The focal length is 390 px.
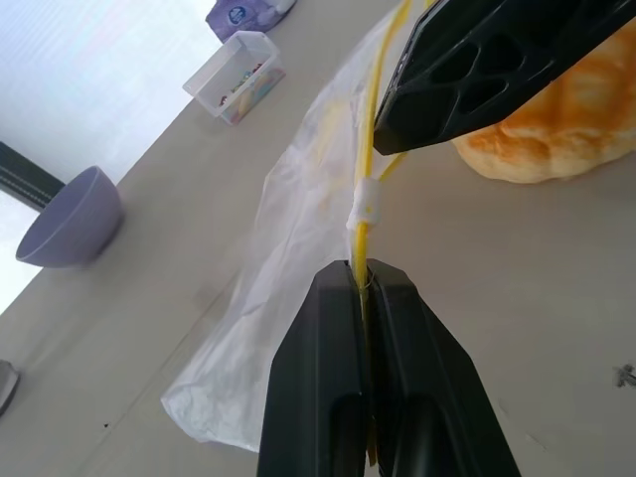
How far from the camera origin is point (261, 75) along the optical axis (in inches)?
17.69

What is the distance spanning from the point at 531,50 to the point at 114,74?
0.885 m

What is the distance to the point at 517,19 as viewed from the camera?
0.075 metres

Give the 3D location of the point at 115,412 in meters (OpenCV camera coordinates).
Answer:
(-0.138, 0.118, 0.269)

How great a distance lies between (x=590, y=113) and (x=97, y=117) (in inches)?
34.30

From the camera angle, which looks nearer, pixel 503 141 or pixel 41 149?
pixel 503 141

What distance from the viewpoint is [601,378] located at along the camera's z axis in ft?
0.367

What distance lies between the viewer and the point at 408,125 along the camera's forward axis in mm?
102

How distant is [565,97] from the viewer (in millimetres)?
148

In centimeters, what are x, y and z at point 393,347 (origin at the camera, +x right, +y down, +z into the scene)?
(1.2, 1.7, 6.4)

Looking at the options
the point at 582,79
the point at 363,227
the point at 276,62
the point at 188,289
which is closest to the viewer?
the point at 363,227

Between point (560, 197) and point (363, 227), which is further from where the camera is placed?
point (560, 197)

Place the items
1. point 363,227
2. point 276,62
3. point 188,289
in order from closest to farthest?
point 363,227
point 188,289
point 276,62

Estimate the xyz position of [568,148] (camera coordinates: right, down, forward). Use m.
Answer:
(0.096, -0.036, 0.149)

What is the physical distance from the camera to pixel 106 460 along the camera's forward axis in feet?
0.797

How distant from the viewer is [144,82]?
0.809 metres

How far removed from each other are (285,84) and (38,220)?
0.389 metres

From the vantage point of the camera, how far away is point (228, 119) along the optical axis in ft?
1.497

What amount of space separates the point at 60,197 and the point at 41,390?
29.2 cm

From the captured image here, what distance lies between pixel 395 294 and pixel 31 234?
600mm

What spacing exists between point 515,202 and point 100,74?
2.789 feet

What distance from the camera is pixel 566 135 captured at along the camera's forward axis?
0.487 ft

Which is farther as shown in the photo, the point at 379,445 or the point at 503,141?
the point at 503,141
